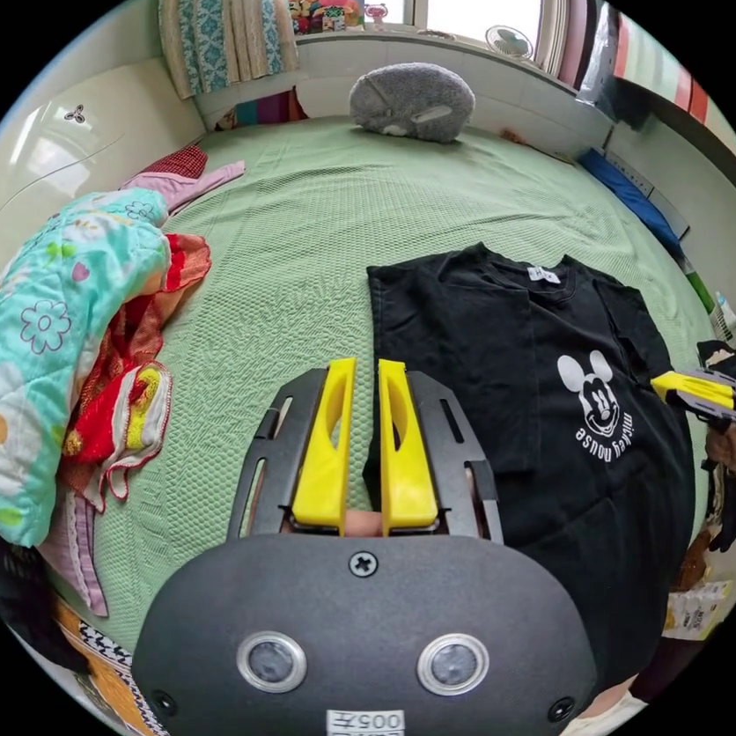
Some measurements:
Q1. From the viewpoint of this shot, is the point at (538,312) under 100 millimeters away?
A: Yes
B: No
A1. B

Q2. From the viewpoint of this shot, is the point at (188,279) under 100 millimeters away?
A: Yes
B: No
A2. B

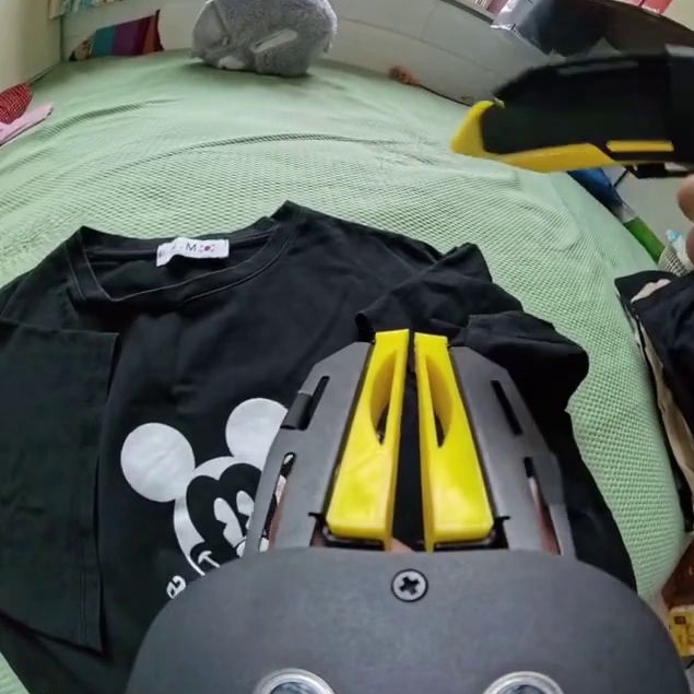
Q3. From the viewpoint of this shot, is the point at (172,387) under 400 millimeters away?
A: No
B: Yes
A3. B

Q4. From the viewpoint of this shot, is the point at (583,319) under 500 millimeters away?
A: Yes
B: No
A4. A

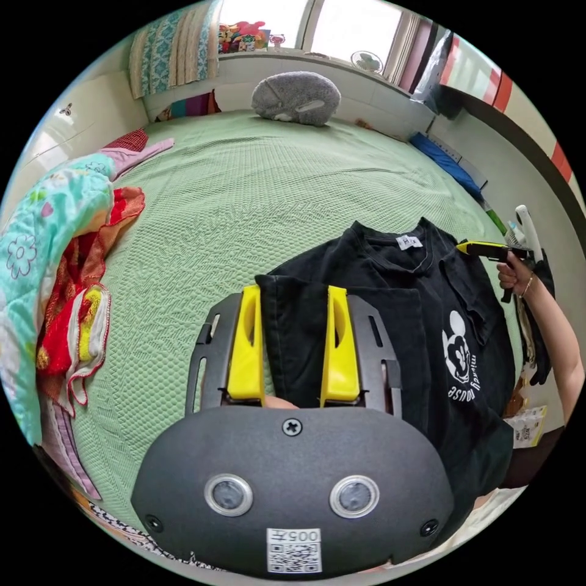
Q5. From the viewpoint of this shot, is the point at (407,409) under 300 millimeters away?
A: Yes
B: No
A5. A

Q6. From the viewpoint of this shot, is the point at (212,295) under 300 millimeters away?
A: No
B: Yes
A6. B

